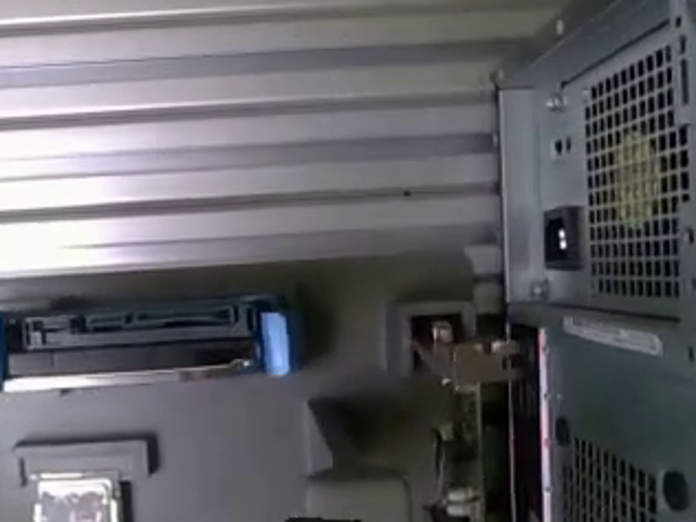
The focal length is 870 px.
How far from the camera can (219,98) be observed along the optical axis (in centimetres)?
37.7

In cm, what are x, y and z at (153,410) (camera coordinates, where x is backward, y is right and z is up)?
(-36.4, -8.4, -6.4)

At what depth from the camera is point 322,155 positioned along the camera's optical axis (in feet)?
1.253

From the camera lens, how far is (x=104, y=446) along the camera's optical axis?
0.353m

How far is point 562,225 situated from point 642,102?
7.4 centimetres

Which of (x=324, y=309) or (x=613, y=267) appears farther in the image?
(x=324, y=309)

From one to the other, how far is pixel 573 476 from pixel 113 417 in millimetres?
187

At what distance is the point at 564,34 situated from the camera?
302 millimetres

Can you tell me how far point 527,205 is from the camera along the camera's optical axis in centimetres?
37.8

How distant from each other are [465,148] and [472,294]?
0.063 metres

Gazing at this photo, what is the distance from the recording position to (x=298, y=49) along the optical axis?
0.381 m

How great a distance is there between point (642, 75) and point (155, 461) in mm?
239

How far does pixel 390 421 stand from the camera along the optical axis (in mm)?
375

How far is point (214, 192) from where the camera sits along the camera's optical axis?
37.7cm

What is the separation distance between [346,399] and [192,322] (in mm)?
162

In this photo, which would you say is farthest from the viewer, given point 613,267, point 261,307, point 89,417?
point 89,417

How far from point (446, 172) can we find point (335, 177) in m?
0.048

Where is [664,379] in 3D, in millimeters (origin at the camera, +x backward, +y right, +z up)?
(-241, 85, -32)

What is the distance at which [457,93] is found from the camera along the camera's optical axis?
15.28 inches

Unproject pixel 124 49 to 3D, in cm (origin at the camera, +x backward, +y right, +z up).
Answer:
(-37.3, -9.7, 9.1)

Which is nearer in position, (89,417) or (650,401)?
(650,401)

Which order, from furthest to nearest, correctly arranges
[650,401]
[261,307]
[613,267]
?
1. [613,267]
2. [650,401]
3. [261,307]
